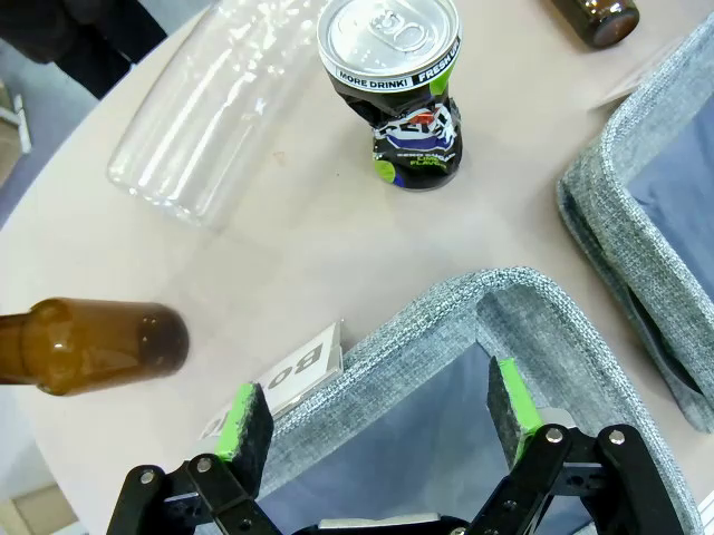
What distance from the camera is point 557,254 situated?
23.4 centimetres

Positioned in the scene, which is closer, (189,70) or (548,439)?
(548,439)

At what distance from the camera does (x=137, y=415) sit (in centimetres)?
27.2

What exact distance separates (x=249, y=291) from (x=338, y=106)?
0.142 metres

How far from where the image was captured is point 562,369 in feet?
0.607

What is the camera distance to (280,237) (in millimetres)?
265

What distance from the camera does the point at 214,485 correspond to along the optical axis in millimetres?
85

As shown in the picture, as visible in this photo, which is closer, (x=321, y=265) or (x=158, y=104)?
(x=321, y=265)

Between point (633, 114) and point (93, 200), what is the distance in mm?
394

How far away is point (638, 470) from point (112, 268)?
34.6 cm

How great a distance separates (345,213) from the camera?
25.9cm

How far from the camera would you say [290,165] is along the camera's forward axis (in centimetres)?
26.8

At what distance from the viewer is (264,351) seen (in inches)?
10.22

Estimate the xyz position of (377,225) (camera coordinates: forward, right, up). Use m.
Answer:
(0.254, 0.013, 0.030)

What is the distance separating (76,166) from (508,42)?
1.267 ft

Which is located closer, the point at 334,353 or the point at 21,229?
the point at 334,353

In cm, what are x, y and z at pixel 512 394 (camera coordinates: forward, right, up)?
(11.3, 4.7, -3.7)

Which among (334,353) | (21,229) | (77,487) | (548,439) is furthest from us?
(21,229)

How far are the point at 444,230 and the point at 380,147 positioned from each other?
6.9 cm

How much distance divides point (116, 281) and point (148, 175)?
3.48 inches

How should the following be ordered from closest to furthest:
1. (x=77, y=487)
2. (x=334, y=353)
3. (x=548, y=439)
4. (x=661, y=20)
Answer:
(x=548, y=439) < (x=334, y=353) < (x=661, y=20) < (x=77, y=487)

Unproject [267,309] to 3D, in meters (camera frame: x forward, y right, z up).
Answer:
(0.262, -0.059, -0.024)

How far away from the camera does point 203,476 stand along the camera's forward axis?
0.289 feet
